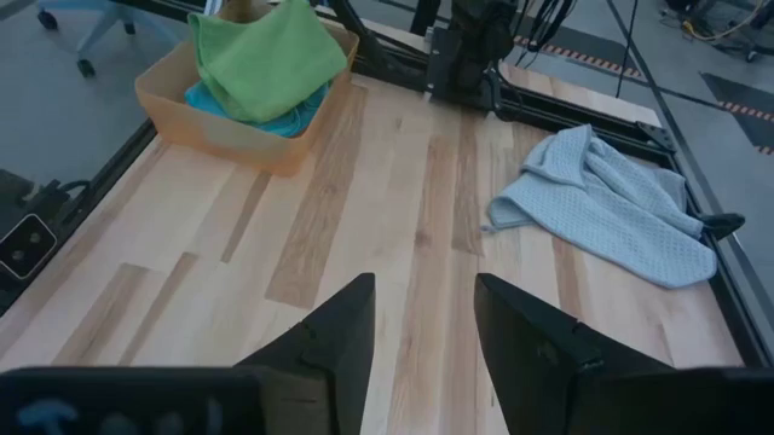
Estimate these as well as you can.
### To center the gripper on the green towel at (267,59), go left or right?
left

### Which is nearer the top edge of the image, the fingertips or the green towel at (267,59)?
the green towel at (267,59)

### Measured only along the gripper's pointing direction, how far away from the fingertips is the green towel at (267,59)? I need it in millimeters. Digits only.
380

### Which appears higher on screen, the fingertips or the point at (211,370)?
the fingertips

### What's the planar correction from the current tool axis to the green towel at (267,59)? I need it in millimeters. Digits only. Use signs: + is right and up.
(-148, 71)

